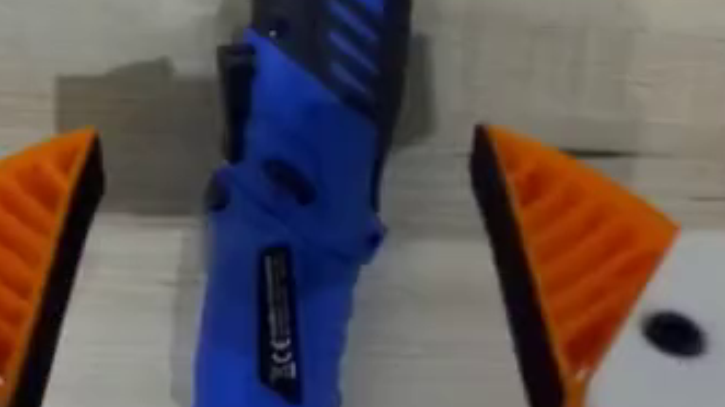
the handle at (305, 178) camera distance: 0.226 meters.
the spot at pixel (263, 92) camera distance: 0.222 meters.
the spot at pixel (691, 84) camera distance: 0.276 meters.
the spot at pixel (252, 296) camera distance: 0.233 meters.
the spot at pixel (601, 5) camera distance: 0.262 meters.
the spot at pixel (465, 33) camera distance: 0.259 meters.
